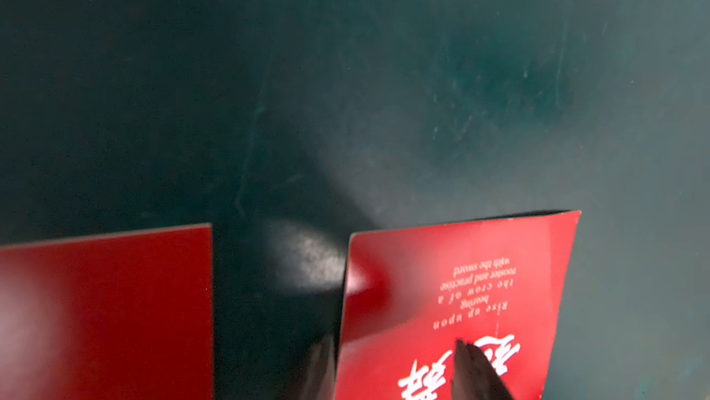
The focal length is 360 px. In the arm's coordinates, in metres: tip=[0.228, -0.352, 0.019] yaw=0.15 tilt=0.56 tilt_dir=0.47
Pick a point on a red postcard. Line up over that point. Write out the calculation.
Red postcard: at (467, 279)
Going straight down, the gripper lands at: (377, 340)
Gap right in the picture: about 0.033 m
Gap up in the picture: about 0.008 m
Picture right, in the arm's axes = (cos(yaw), sin(yaw)) = (cos(0.15), sin(0.15)) = (0.989, 0.149)
Picture up, in the arm's axes = (-sin(yaw), cos(yaw)) = (-0.149, 0.989)
Move = gap right * picture right + gap up * picture up = 0.033 * (0.989, 0.149) + 0.008 * (-0.149, 0.989) = (0.031, 0.013) m
New position = tip + move = (0.228, -0.352) + (0.031, 0.013) = (0.259, -0.339) m
Distance to move = sqrt(0.031^2 + 0.013^2) = 0.034 m
Lined up already (within 0.02 m)? 0.034 >= 0.02, so no
